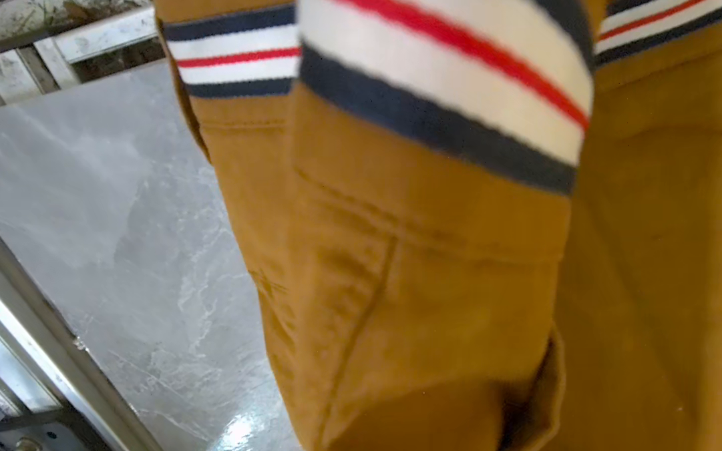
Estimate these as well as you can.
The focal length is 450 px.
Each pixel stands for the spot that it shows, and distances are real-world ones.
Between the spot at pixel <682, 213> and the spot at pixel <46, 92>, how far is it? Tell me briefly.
0.281 m
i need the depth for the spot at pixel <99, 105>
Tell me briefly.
About 0.211 m.
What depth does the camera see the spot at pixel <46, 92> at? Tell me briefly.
Depth: 0.230 m.
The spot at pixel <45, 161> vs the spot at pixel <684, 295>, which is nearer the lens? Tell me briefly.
Should be the spot at pixel <684, 295>.
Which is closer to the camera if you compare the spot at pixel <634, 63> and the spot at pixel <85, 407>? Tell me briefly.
the spot at pixel <634, 63>
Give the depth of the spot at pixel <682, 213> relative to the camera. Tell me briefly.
Close to 0.167 m.
